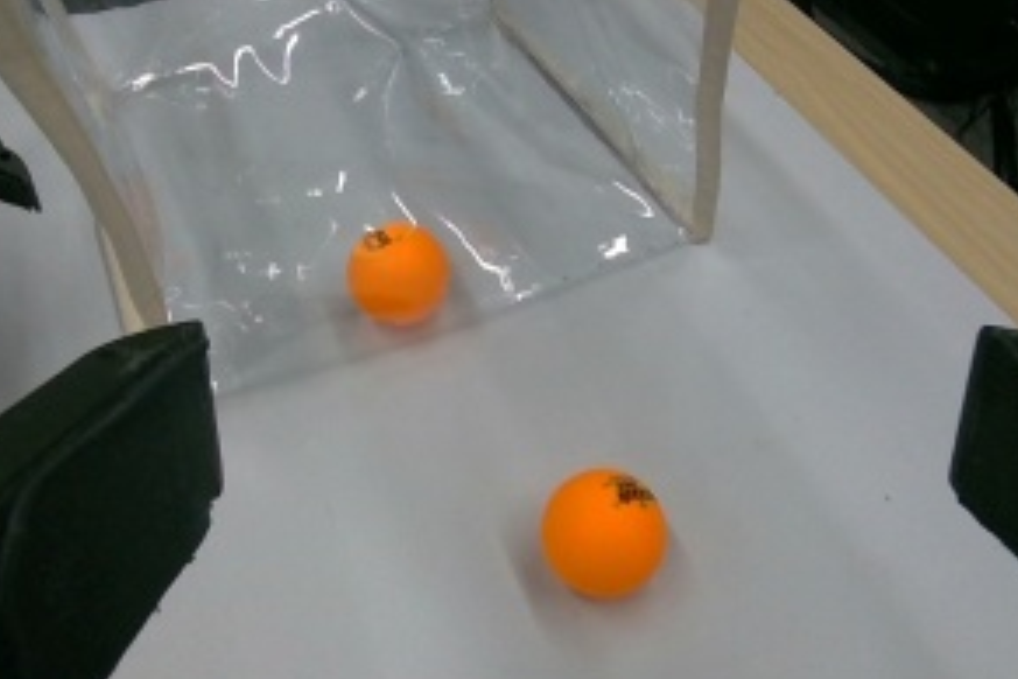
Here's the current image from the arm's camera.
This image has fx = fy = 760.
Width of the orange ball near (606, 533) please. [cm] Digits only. 3.8
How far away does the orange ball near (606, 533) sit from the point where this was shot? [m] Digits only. 0.229
